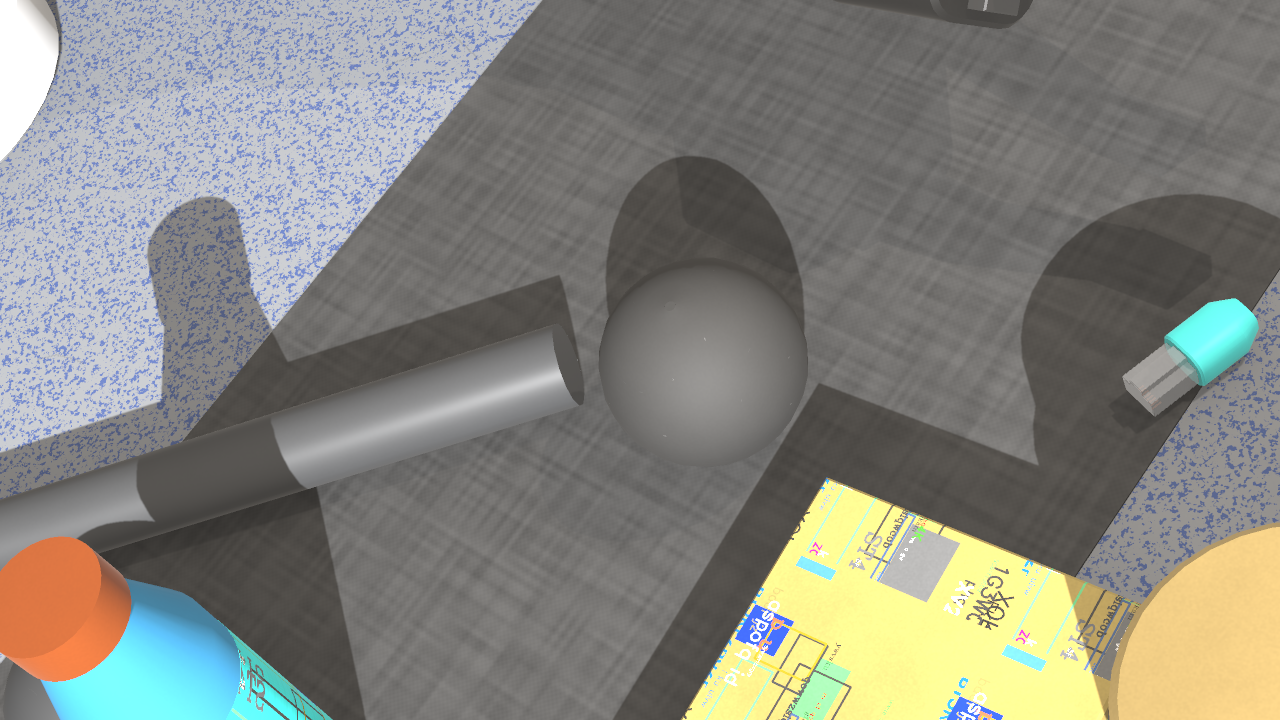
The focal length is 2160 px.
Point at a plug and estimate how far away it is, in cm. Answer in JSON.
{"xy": [1193, 354], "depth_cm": 55.3}
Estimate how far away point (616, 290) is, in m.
0.645
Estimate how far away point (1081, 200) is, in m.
0.606
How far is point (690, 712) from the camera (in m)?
0.522
